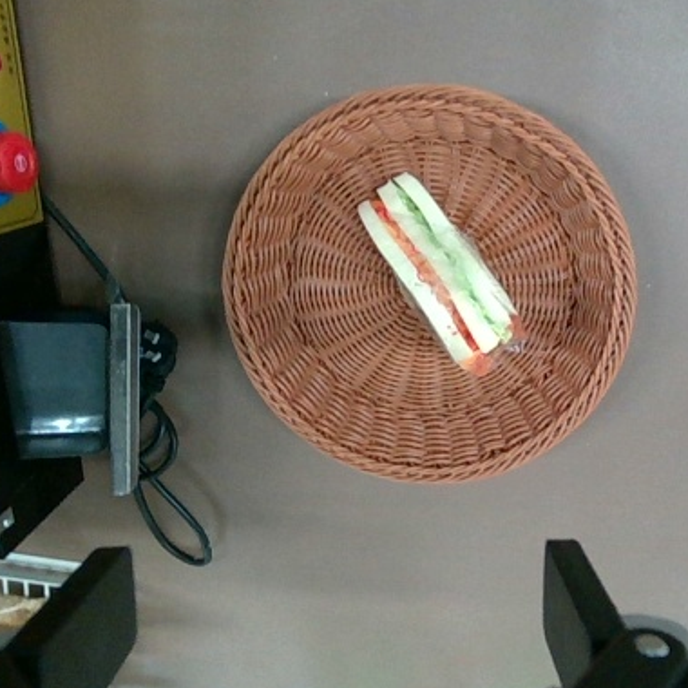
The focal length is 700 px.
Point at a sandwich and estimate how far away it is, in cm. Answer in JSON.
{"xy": [440, 270], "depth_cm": 45.0}
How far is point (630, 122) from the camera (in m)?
0.506
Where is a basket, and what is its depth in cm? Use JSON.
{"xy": [312, 377], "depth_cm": 55.4}
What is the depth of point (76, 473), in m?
0.603
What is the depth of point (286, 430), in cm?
59.7
